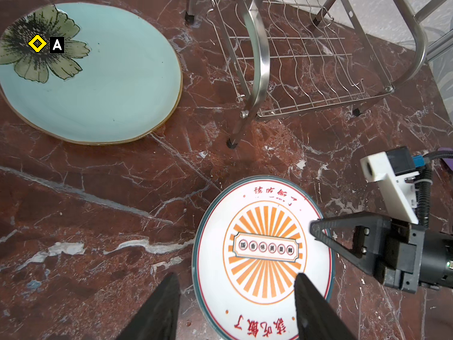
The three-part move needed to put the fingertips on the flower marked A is 0.25 m left, 0.11 m up and 0.23 m forward.
